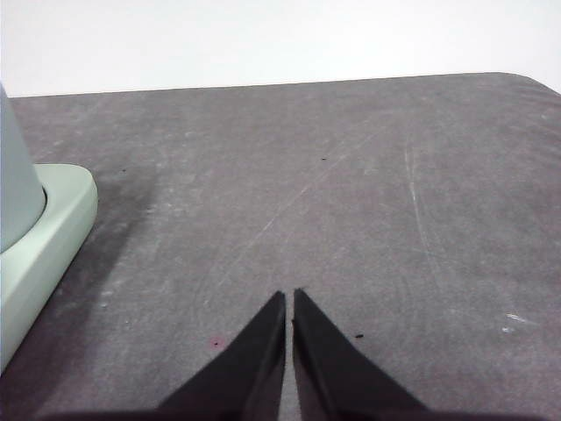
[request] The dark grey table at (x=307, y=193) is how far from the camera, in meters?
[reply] The dark grey table at (x=307, y=193) sits about 0.391 m away.
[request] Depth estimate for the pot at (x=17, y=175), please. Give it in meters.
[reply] 0.253 m.
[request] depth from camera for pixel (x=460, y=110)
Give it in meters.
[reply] 0.560 m from the camera.
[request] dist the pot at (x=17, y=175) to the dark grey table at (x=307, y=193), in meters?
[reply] 0.237 m or so.
